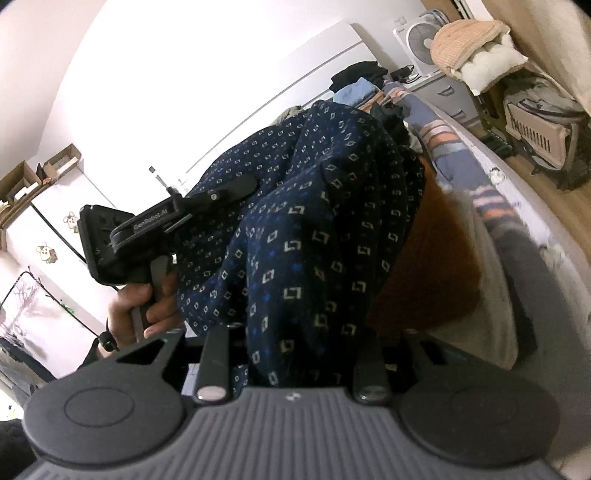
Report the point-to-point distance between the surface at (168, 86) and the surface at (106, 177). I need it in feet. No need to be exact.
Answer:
4 feet
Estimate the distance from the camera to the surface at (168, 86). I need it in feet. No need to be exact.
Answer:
5 feet
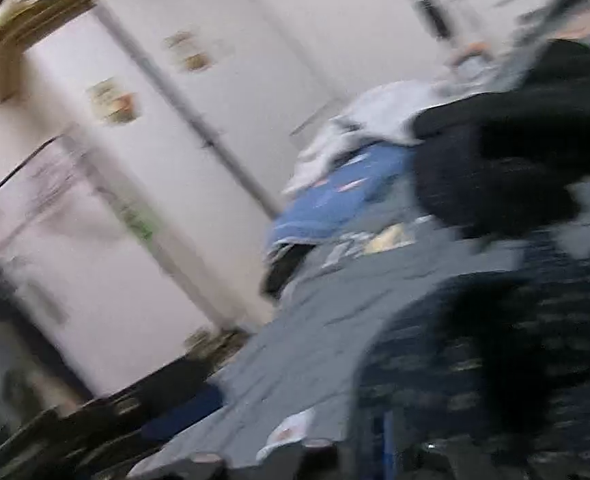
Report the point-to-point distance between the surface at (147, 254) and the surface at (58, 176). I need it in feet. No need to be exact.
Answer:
2 feet
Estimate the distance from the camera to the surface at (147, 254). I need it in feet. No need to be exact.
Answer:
8 feet
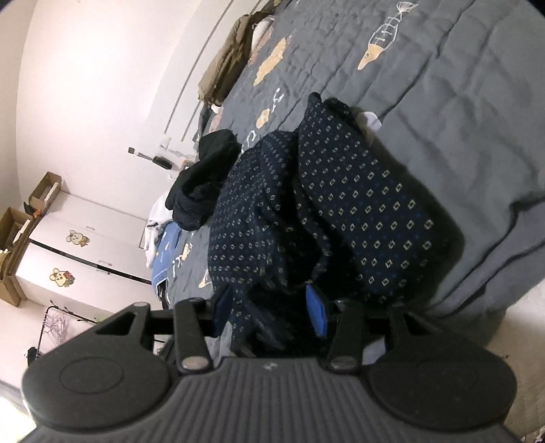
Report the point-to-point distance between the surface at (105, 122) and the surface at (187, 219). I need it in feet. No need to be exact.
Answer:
6 feet
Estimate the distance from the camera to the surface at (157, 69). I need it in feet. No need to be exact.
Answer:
5 feet
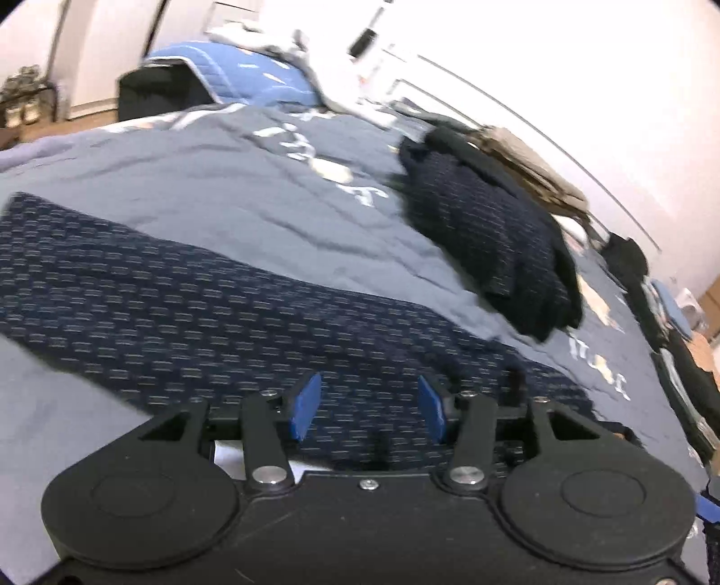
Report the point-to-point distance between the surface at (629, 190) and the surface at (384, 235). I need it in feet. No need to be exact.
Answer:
6 feet
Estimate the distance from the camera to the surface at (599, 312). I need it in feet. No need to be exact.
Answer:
2 feet
